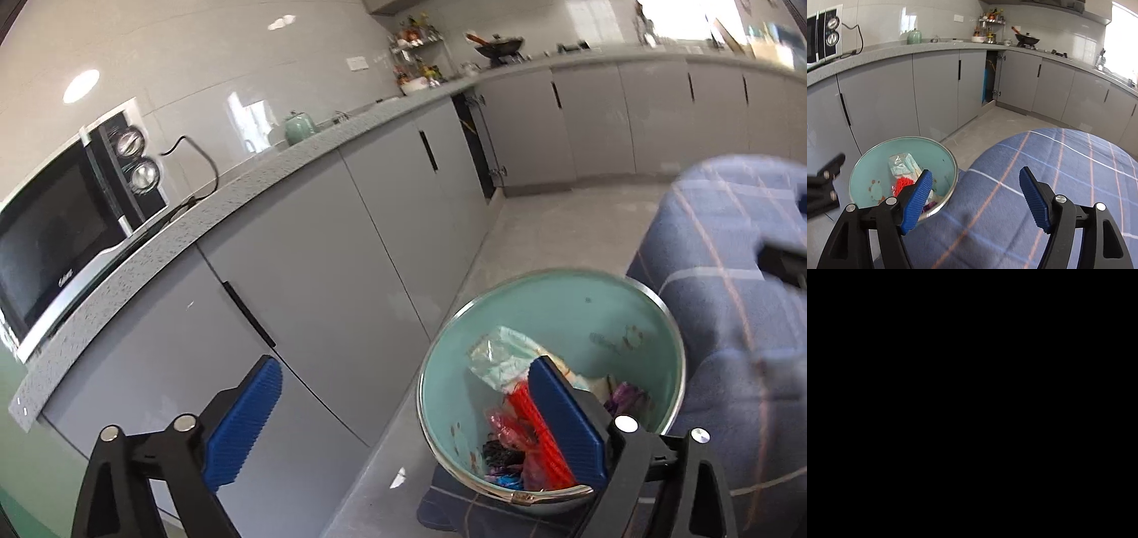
Operator: how much further back is point 949,13 compared to the blue plaid-covered desk @ 1062,179
Answer in centimeters. Just the number.
Robot: 105.2
Operator: Say how far the blue plaid-covered desk @ 1062,179 is from point 844,121. Answer in centimeters. Just the number.
Robot: 75.6
Operator: How far is point 1074,51 from me, looking through this camera, in centimeters? Just the number.
Robot: 146.2
Operator: Checking: how far is point 959,100 from my camera right now, in centimeters? Just the number.
Robot: 116.5
Operator: Need depth of point 906,202 from the camera. Answer in centimeters. Just the number.
Robot: 7.3
